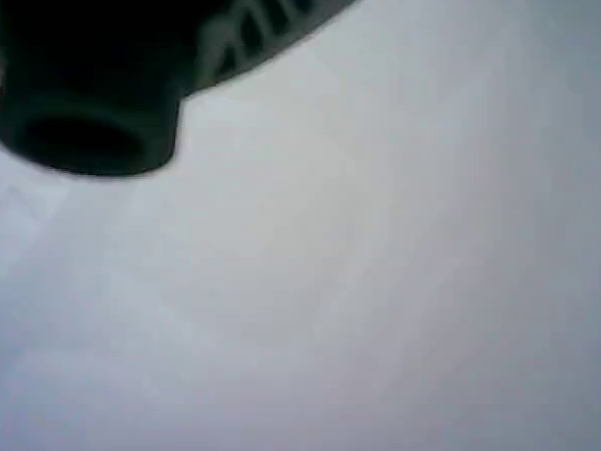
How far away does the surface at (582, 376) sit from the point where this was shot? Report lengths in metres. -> about 0.277 m
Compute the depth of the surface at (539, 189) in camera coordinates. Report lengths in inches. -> about 10.2 in
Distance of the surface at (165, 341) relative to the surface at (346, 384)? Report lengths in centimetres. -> about 10.5 cm
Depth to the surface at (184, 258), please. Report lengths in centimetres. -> about 25.1 cm
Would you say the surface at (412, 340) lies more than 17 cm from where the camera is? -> yes
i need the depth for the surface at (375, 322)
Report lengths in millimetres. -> about 263 mm
